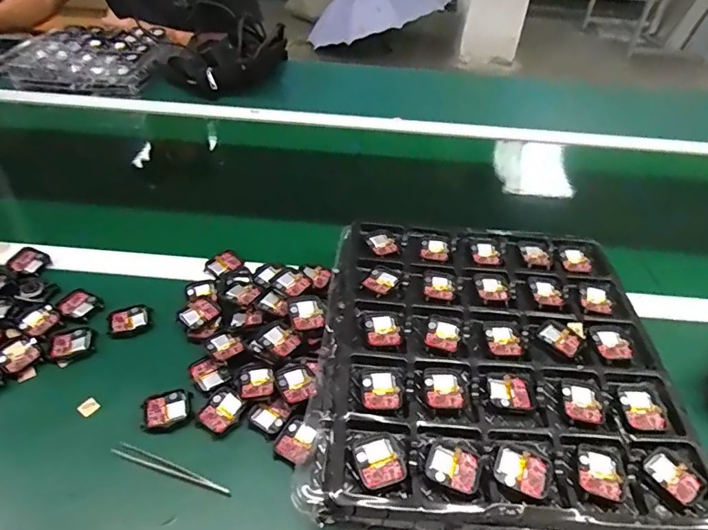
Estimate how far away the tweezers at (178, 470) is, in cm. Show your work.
Opposite edges: (111, 448), (231, 494)
Physical size parallel to the image plane ≈ 11.6 cm
Apparent size = √((231 − 111)² + (494 − 448)²) = 129 px
Focal length ≈ 480 px
Distance = focal length × physical size / apparent size = 480 × 11.6 / 129 = 43.2 cm
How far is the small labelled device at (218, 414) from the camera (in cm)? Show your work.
Opposite edges: (236, 393), (207, 430)
Physical size parallel to the image plane ≈ 4.6 cm
Apparent size = √((236 − 207)² + (430 − 393)²) = 47 px
Distance = focal length × physical size / apparent size = 480 × 4.6 / 47 = 47.0 cm
